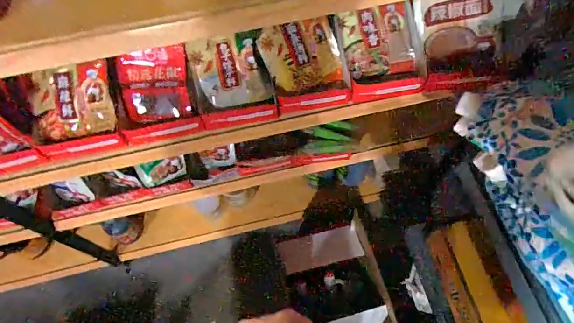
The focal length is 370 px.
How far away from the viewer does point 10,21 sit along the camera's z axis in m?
0.54

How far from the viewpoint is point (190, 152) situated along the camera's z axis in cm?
94.0

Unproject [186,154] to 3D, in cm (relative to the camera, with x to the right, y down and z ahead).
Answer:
(-26.0, -1.7, 94.6)

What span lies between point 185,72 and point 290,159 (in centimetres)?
41.5

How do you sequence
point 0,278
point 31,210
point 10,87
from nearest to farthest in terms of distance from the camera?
point 10,87
point 31,210
point 0,278

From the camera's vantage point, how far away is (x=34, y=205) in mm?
968

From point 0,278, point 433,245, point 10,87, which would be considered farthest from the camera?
point 0,278

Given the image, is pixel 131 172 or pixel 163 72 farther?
pixel 131 172

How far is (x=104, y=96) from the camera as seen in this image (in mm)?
703

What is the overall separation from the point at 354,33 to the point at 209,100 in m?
0.34

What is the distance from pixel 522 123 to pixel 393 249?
1.863 feet

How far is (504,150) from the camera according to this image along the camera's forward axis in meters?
0.48

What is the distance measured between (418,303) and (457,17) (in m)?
0.65

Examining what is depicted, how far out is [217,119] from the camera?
78.6 cm

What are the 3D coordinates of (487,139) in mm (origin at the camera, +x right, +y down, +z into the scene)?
(274, -30, 501)

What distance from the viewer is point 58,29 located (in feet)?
2.06

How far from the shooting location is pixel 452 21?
0.76m

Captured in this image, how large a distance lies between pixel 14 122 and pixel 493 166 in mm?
808

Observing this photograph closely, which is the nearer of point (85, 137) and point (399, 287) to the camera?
point (85, 137)

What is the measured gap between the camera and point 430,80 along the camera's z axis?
2.624 feet

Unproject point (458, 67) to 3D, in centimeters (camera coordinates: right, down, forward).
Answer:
(36.8, -20.0, 78.4)

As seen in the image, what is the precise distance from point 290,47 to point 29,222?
83.7cm

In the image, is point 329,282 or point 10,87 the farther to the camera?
point 329,282
